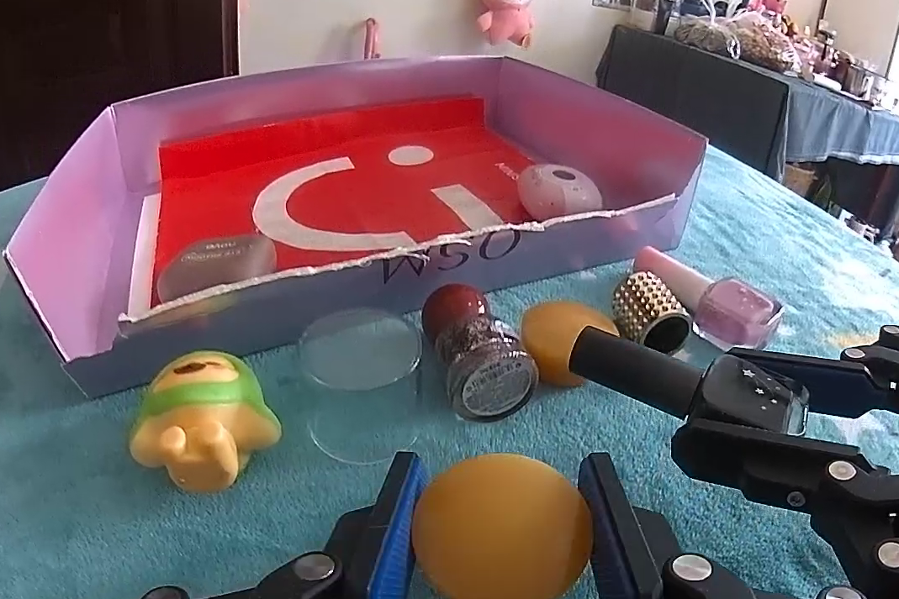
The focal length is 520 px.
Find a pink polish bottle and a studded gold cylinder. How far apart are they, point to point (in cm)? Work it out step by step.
Pink polish bottle: at (732, 305), depth ≈ 21.0 cm
Studded gold cylinder: at (652, 309), depth ≈ 19.6 cm
Offset in the image plane ≈ 4.2 cm
Depth offset = 21.0 - 19.6 = 1.4 cm
Total distance = sqrt(offset in the image plane^2 + depth offset^2) = sqrt(4.2^2 + 1.4^2) = 4.4 cm
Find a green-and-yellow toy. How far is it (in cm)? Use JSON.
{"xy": [202, 422], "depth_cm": 12.0}
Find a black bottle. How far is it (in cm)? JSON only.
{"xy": [639, 368], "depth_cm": 14.9}
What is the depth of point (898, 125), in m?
1.300
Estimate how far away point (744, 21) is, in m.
1.250
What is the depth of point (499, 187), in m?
0.315
